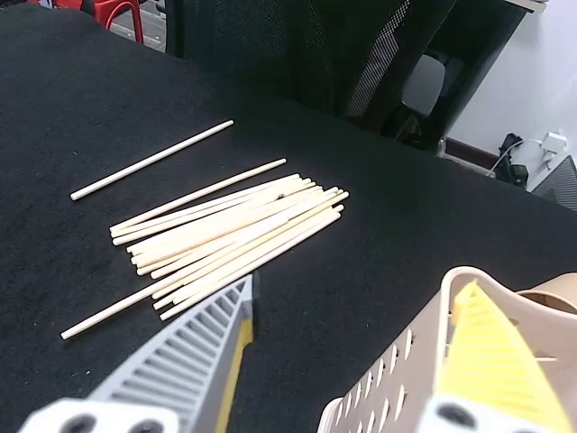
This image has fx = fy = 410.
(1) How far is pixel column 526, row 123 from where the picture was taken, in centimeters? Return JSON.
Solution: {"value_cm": 152.7}
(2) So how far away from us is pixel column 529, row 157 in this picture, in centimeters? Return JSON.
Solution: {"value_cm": 156.7}
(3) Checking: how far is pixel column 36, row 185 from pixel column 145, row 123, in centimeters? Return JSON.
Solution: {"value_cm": 14.0}
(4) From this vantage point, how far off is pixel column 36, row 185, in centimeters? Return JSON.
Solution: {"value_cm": 37.5}
